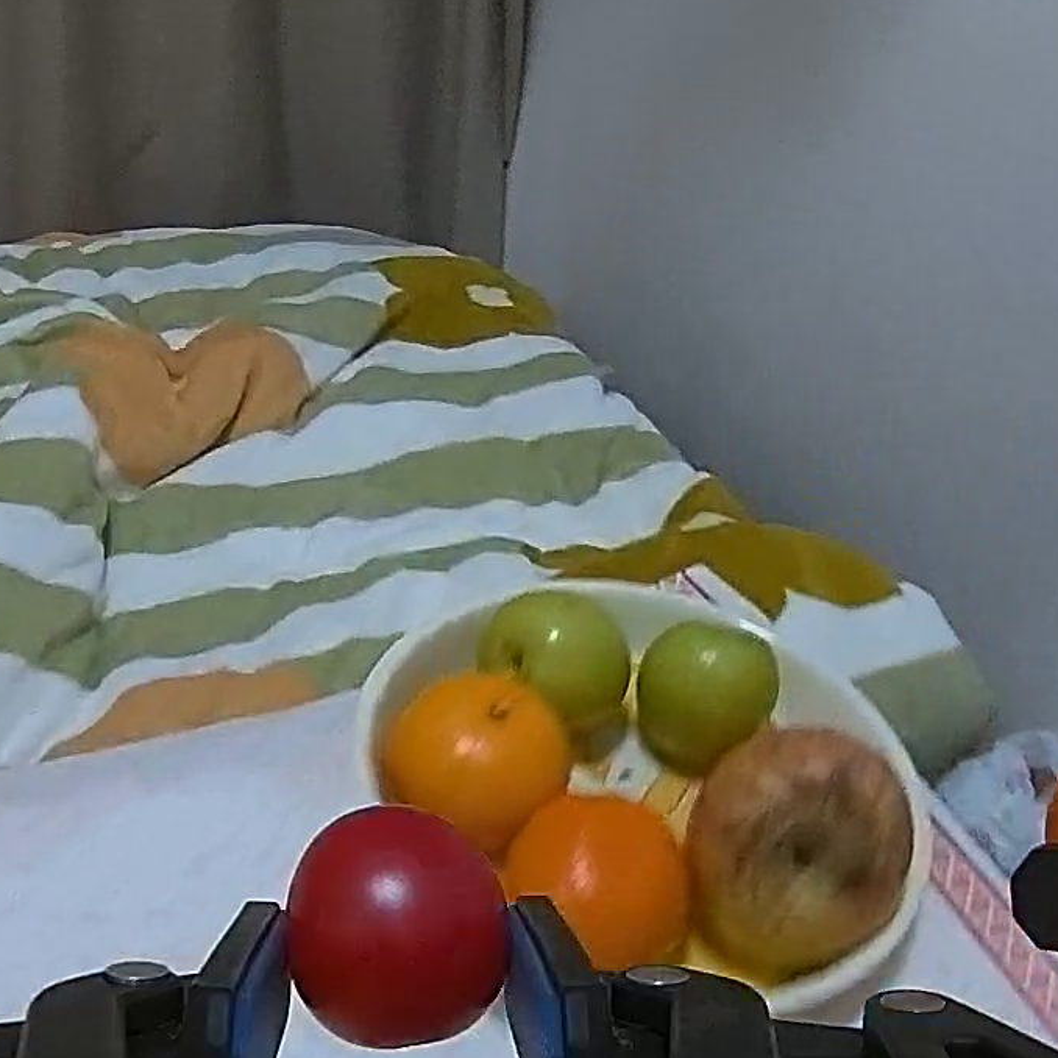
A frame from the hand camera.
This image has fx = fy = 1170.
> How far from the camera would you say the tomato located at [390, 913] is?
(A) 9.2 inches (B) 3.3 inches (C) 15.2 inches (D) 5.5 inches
D
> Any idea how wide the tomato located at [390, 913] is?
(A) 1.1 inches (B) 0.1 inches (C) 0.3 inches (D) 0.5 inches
A
